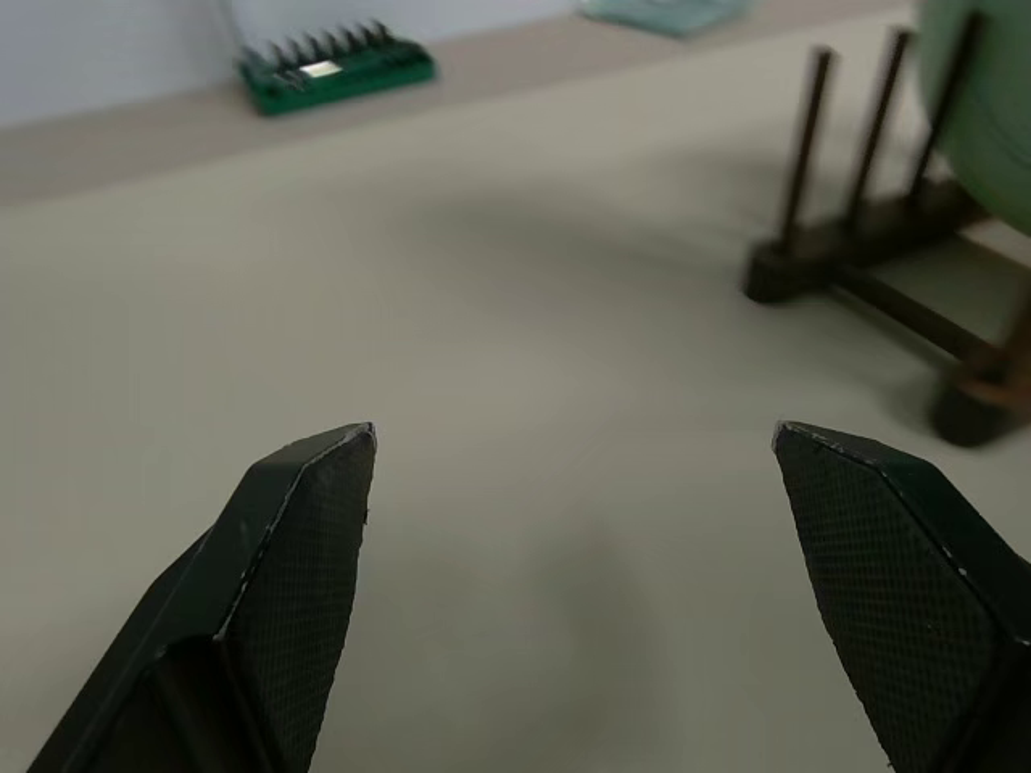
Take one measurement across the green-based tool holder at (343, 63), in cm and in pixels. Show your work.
Real size ≈ 14.9 cm
Edge pixels: (246, 84), (421, 47)
Size in pixels = sqrt((421 - 246)^2 + (84 - 47)^2) = 179 px
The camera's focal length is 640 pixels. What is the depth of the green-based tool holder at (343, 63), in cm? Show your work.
Depth = focal length * real size / size in pixels = 640 * 14.9 / 179 = 53.3 cm
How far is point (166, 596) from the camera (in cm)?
6.0
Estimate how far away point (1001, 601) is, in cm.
5.8
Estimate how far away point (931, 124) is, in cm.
23.3
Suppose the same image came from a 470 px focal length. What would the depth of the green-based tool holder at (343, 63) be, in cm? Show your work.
Depth = focal length * real size / size in pixels = 470 * 14.9 / 179 = 39.1 cm
